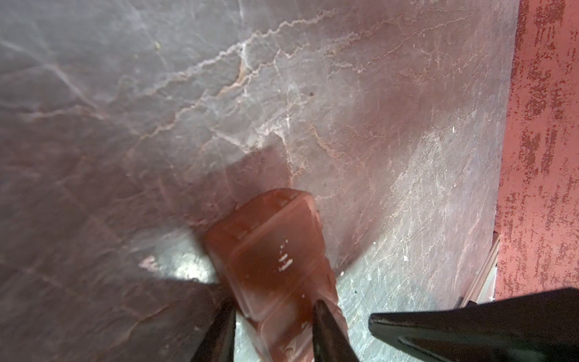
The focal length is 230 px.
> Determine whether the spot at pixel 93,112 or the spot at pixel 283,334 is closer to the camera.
the spot at pixel 93,112
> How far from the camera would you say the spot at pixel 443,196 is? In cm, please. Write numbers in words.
twenty-six centimetres
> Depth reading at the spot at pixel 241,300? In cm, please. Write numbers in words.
seven centimetres
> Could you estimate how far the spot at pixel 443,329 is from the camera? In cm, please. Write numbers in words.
eleven centimetres
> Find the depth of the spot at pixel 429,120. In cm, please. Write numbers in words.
twenty-one centimetres
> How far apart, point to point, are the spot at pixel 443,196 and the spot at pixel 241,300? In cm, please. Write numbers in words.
twenty-six centimetres
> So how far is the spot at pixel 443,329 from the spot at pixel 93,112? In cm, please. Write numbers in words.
fifteen centimetres
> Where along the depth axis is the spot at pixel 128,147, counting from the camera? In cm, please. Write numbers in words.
seven centimetres
